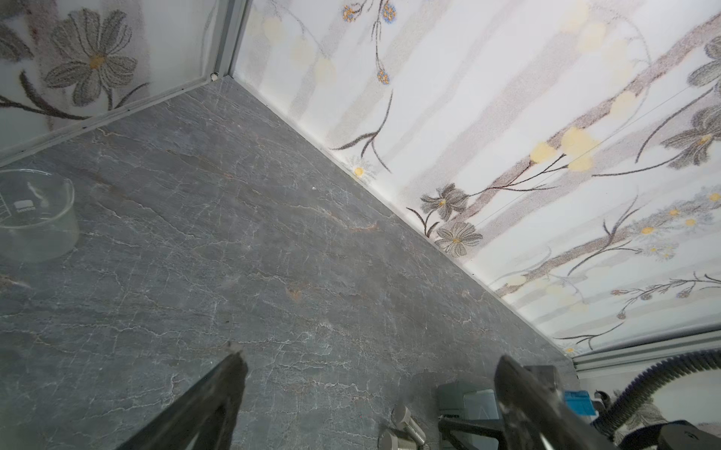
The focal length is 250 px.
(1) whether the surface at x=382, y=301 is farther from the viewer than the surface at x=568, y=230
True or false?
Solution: False.
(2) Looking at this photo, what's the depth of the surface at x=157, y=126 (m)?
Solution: Close to 0.316 m.
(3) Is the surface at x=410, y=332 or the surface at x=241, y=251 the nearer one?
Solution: I'd say the surface at x=241, y=251.
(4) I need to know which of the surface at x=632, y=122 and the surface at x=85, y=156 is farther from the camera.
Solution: The surface at x=632, y=122 is the more distant one.
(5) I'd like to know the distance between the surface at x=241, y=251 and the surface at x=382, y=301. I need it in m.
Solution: I'd say 0.219 m.
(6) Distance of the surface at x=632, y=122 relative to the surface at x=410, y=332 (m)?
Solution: That's roughly 0.483 m.
